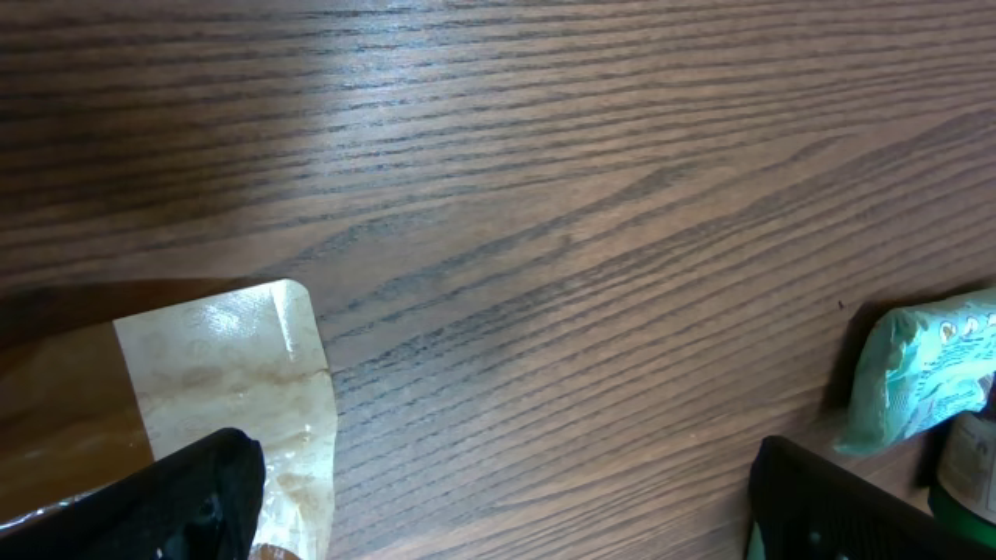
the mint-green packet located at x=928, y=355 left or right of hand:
right
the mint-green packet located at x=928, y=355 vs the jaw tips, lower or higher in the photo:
higher
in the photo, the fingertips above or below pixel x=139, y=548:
above
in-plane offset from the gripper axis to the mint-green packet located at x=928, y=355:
right by 0.195 m, down by 0.058 m
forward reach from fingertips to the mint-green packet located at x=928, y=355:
0.118 m
